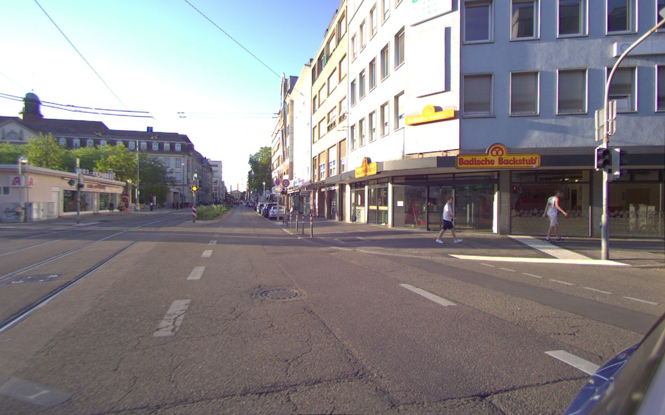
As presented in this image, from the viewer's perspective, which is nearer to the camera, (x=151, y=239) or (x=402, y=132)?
(x=151, y=239)

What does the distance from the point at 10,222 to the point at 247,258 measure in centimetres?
2352

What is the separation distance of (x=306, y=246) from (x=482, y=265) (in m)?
5.93

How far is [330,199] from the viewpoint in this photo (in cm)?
3158

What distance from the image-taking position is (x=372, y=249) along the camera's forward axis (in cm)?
1140

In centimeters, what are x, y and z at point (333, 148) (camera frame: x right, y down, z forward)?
(51, -462, 3018)

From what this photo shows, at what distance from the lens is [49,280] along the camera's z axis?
22.0 feet

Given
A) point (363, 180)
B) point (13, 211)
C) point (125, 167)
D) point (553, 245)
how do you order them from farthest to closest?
point (125, 167)
point (13, 211)
point (363, 180)
point (553, 245)

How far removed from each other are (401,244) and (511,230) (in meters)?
5.44

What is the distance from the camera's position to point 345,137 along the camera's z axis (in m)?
26.7

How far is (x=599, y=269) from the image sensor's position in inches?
316

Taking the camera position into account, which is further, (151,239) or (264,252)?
(151,239)

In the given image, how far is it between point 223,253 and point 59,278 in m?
3.96

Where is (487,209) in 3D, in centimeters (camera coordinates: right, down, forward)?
(891, 34, 1916)

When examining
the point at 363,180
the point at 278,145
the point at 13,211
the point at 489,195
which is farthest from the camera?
the point at 278,145

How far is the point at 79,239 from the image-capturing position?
13.8 metres

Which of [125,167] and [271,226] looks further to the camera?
[125,167]

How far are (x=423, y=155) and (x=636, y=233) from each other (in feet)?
28.9

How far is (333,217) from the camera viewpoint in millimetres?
30874

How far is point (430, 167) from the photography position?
48.4ft

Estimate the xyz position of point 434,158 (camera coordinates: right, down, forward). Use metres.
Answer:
(4.11, -1.67, 13.30)

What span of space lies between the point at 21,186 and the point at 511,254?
105 ft

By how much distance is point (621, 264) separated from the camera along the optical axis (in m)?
8.98
